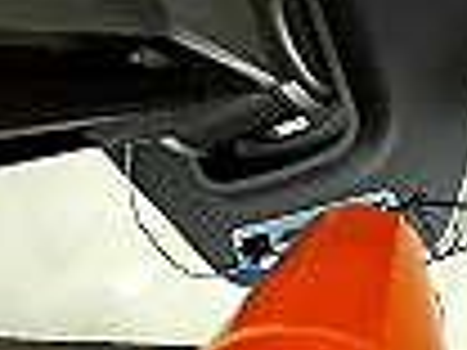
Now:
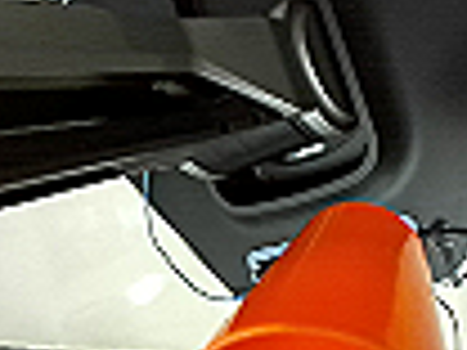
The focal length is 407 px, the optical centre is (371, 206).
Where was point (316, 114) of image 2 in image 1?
[295, 85]
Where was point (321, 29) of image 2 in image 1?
[299, 1]
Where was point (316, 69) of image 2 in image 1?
[294, 39]
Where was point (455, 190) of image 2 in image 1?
[433, 164]
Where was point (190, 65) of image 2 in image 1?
[167, 30]
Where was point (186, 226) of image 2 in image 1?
[168, 204]
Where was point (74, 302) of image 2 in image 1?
[61, 290]
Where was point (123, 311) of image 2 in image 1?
[111, 298]
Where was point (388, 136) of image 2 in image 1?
[367, 111]
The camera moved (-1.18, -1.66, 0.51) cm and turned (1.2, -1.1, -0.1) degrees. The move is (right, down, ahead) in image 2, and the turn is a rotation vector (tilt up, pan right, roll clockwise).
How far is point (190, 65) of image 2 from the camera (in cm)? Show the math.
Match in image 1: (167, 30)
Lens distortion: small
Corrected for the turn = (167, 30) rotated by (-1.2, 1.1, 0.1) degrees = (179, 41)
Parallax in y = 41 − 65 = -24 px
Pixels from centre = 41 − 206 = -165 px
Depth = (focal length × move down − pixels from centre × move ahead) ÷ parallax = (407 × (-1.66) − (-165) × 0.51) ÷ (-24) = (-675.62 − (-84.15)) ÷ (-24) = -591.47 ÷ (-24) = 24.6 cm
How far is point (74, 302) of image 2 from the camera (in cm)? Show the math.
Match in image 1: (61, 290)
Lens distortion: small
Corrected for the turn = (61, 290) rotated by (-1.2, 1.1, 0.1) degrees = (72, 297)
Parallax in y = 297 − 302 = -5 px, too small to triangulate
Estimated depth ≈ 142.3 cm
